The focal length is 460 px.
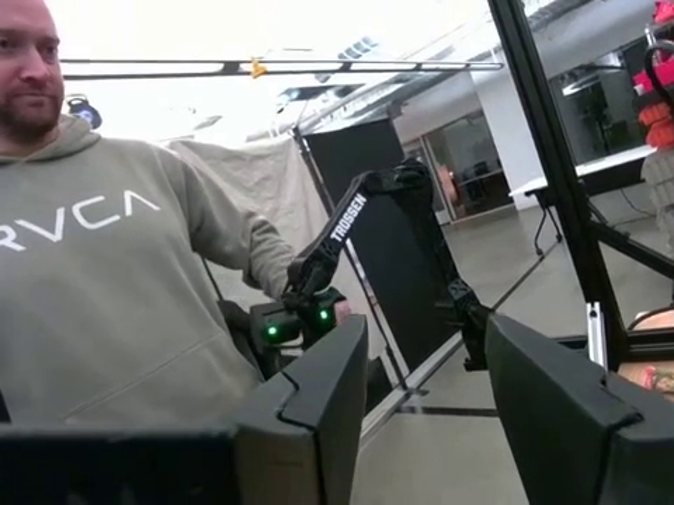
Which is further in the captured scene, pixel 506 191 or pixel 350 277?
pixel 506 191

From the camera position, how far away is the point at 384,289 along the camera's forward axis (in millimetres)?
2994

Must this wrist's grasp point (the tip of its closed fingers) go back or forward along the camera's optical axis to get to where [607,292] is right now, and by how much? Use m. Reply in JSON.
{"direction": "forward", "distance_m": 0.546}

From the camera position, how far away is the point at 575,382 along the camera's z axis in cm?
6.7

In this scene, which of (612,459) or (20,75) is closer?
(612,459)

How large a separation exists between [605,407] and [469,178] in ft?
17.93

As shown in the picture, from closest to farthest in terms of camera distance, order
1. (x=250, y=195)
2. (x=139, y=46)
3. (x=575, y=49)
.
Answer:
(x=250, y=195), (x=139, y=46), (x=575, y=49)

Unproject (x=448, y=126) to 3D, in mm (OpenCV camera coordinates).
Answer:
(1316, -1472, 5216)

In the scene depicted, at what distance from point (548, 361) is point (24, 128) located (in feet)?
2.15

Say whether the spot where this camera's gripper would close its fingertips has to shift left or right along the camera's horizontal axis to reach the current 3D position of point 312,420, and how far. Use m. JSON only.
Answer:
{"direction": "left", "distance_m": 0.025}

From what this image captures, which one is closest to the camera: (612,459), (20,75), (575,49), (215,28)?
(612,459)

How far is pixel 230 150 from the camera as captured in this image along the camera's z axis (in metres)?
2.40

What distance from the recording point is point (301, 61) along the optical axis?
11.814 feet

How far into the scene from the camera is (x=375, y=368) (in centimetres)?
275.8

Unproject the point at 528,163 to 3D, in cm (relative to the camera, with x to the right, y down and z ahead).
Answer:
(218.6, -101.6, 496.7)

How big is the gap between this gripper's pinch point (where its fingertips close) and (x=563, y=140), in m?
0.64

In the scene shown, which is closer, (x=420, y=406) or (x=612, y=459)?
(x=612, y=459)

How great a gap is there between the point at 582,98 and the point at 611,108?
0.31 m

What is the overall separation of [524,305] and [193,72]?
2.82 metres

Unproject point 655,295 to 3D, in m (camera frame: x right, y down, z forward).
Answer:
(1.984, 0.267, 2.624)

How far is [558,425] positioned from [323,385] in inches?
1.49

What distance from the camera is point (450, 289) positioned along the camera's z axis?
829 millimetres

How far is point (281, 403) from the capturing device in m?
0.06

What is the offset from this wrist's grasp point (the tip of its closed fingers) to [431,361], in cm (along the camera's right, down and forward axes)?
(63.6, 73.0, 296.4)

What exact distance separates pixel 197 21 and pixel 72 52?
2.656ft

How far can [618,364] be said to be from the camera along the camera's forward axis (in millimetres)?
661

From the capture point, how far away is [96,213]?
1.891 ft
